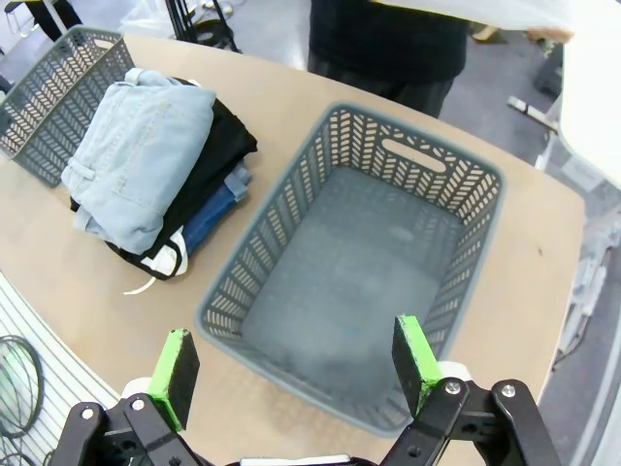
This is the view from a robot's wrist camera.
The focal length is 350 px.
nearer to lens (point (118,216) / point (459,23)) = point (118,216)
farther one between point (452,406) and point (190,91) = point (190,91)
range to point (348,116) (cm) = 41
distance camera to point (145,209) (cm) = 39
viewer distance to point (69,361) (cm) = 55
